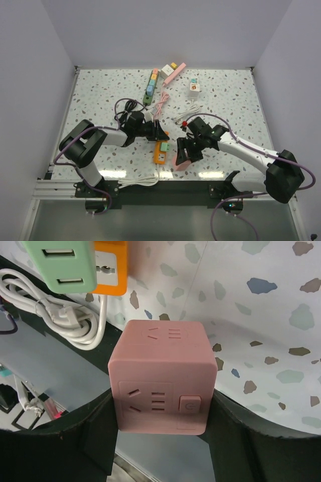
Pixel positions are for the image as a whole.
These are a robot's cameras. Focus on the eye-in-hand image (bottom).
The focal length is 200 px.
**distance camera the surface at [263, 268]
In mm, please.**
133 millimetres

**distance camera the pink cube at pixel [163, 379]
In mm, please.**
108 millimetres

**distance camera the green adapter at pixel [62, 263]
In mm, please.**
90 millimetres

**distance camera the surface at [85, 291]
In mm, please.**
110 millimetres

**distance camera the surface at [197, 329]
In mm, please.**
138 millimetres

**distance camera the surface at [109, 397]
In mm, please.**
114 millimetres

